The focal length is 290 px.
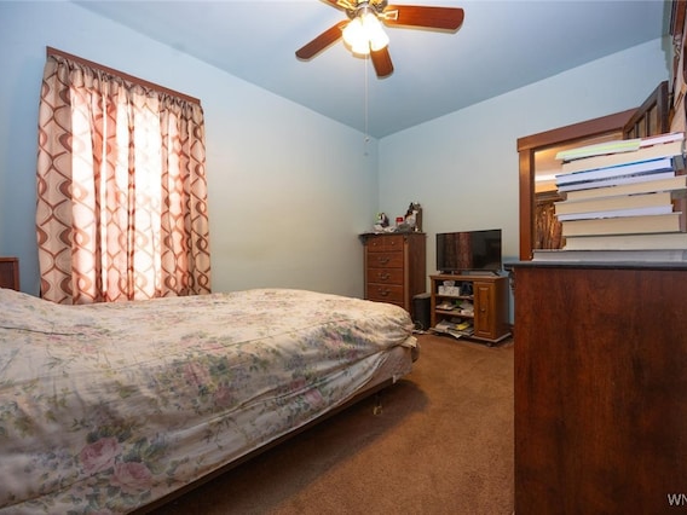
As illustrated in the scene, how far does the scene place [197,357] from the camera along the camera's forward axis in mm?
986

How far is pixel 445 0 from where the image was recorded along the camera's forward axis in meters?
1.92

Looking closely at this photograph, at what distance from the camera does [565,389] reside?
675 mm

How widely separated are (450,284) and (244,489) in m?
2.63

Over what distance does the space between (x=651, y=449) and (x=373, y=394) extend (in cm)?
137

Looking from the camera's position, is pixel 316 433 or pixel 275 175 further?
pixel 275 175

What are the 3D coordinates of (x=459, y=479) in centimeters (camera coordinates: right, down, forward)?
(46, 87, 114)

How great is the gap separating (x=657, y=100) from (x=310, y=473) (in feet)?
8.73

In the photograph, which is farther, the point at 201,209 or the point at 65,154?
the point at 201,209

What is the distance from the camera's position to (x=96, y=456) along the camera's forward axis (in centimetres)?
76

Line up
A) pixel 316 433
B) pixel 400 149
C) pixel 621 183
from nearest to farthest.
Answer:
pixel 621 183
pixel 316 433
pixel 400 149

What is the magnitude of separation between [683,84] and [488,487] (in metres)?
1.79

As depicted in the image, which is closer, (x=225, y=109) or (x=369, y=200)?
(x=225, y=109)

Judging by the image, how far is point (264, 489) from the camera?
1132mm

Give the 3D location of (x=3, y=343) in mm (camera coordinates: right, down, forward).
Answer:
(-916, 233, 828)

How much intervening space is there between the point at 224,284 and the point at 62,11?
2.18m

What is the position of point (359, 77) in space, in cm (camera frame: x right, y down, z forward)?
(17, -173, 283)

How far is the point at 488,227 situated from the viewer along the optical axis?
125 inches

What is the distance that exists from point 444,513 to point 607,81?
3447 mm

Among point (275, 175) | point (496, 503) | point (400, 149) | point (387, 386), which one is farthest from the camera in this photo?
point (400, 149)

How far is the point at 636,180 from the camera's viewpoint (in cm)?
67

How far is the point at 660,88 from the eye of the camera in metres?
1.60

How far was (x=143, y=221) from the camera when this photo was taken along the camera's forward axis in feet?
7.42
